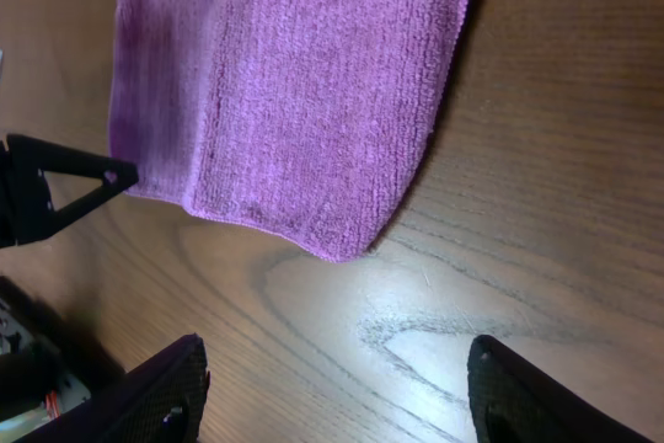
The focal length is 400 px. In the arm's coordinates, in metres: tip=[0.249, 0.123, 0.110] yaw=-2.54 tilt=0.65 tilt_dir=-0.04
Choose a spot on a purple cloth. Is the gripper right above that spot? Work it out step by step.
Purple cloth: at (278, 92)
Where the gripper would land: (463, 277)
Error right in the image ≈ -0.118 m
Error up in the image ≈ 0.107 m
Image right, in the arm's axes = (cos(yaw), sin(yaw)) = (cos(-2.54), sin(-2.54)) = (-0.824, -0.566)
Image up, in the arm's axes = (-sin(yaw), cos(yaw)) = (0.566, -0.824)
Move = error right × image right + error up × image up = -0.118 × (-0.824, -0.566) + 0.107 × (0.566, -0.824) = (0.158, -0.021) m
Goal = tip + move = (0.249, 0.123) + (0.158, -0.021) = (0.407, 0.102) m
Distance to move = √(0.158² + (-0.021)²) = 0.159 m
Lined up (within 0.02 m)? 0.159 ≥ 0.02, so no
